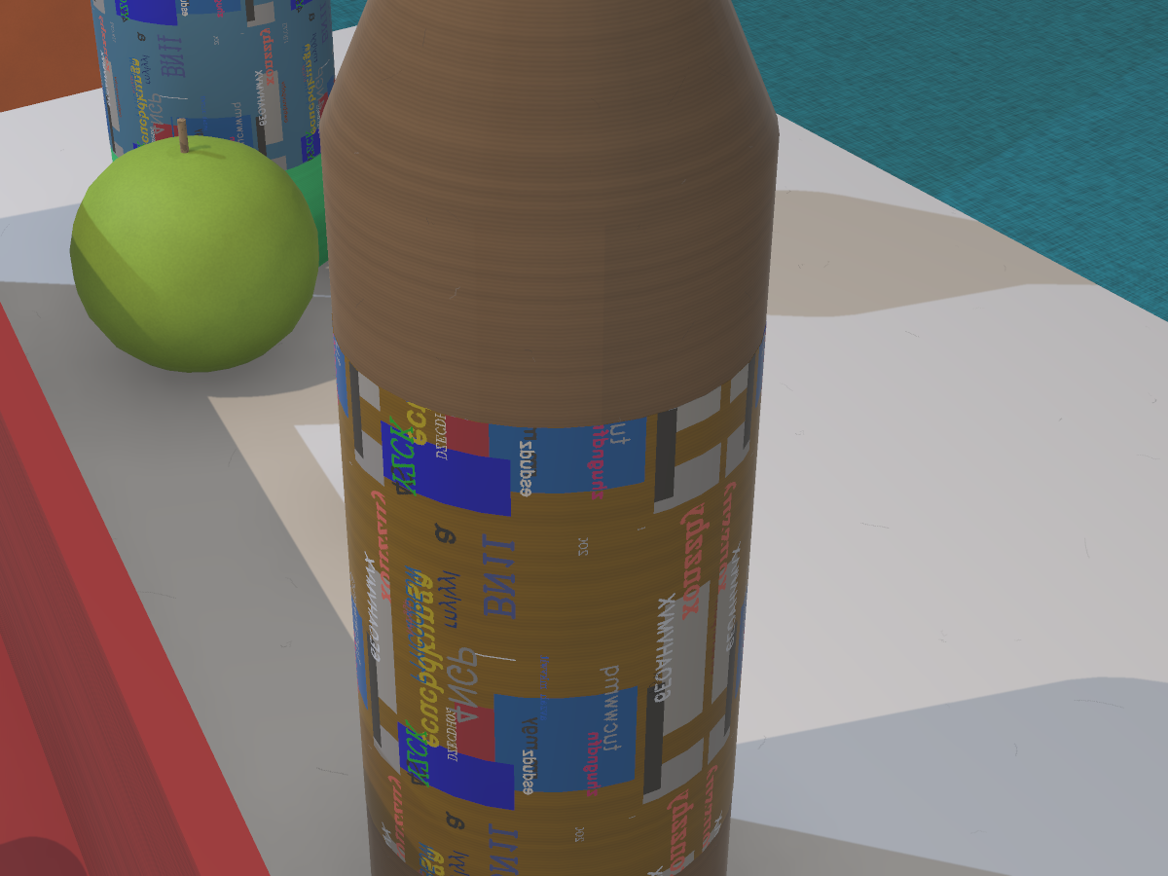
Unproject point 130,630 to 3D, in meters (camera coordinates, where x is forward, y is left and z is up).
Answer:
(0.318, 0.073, -0.031)

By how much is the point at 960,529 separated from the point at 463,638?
9.45 inches

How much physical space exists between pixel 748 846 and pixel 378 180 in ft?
0.68

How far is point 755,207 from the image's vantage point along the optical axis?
315 mm

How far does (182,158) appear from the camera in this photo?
0.58 m

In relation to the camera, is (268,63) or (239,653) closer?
(239,653)

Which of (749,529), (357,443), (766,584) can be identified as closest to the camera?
(357,443)

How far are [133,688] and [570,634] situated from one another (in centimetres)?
7.5

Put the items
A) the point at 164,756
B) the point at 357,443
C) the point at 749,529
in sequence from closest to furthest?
the point at 164,756 → the point at 357,443 → the point at 749,529

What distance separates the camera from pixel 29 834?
44.1 cm

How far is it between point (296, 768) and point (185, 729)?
169 mm

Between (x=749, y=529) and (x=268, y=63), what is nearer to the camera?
(x=749, y=529)

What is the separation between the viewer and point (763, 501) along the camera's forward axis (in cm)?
55.7

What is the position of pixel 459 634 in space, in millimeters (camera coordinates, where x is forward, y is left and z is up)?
(342, 22, -34)

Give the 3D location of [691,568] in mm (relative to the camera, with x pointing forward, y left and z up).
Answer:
(342, -19, -23)

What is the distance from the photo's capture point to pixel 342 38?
0.84 meters

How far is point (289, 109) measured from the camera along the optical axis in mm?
630

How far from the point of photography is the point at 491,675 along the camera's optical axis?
34.5 centimetres

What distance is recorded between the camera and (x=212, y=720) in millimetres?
478

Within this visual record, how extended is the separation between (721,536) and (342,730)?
6.43 inches

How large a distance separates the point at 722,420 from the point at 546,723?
6.4 centimetres

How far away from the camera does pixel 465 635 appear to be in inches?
13.44

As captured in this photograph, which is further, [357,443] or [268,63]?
[268,63]
